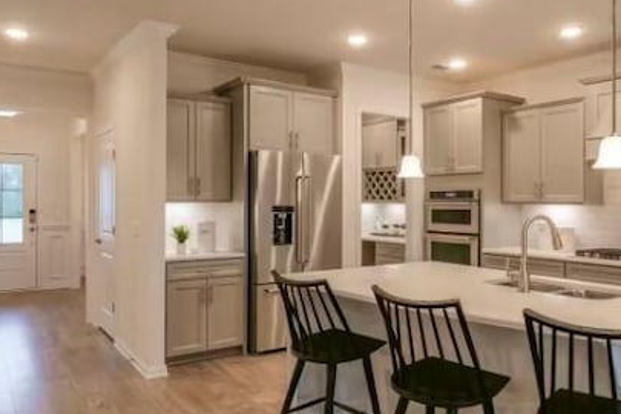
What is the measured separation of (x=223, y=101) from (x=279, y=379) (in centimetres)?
251

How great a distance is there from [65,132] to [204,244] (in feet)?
16.1

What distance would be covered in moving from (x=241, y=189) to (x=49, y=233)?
518 centimetres

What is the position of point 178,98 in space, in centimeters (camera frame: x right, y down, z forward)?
(-111, -92, 507)

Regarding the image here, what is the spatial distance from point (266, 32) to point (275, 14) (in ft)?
1.50

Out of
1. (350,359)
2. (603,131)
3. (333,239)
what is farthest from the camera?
(333,239)

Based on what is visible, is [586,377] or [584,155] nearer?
[586,377]

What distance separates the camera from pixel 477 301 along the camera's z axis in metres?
2.47

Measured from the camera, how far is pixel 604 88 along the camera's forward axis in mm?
4589

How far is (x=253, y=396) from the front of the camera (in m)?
4.03

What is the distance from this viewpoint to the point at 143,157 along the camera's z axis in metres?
4.65

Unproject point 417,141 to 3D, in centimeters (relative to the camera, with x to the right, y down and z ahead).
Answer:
(118, -71, 618)

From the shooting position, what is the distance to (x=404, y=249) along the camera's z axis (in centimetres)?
594

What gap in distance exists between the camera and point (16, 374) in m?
4.66

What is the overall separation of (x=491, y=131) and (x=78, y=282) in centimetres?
675

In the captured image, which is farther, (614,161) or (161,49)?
(161,49)

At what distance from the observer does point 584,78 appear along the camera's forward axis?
4.96m

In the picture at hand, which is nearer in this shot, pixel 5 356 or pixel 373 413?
pixel 373 413

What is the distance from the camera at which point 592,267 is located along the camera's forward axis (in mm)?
4314

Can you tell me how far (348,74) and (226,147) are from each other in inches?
55.1

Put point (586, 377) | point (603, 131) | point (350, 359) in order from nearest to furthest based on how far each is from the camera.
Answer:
point (586, 377) → point (350, 359) → point (603, 131)

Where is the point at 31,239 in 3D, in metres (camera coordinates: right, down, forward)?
(-4.14, 0.51, 8.96)

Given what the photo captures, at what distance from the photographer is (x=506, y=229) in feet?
18.3
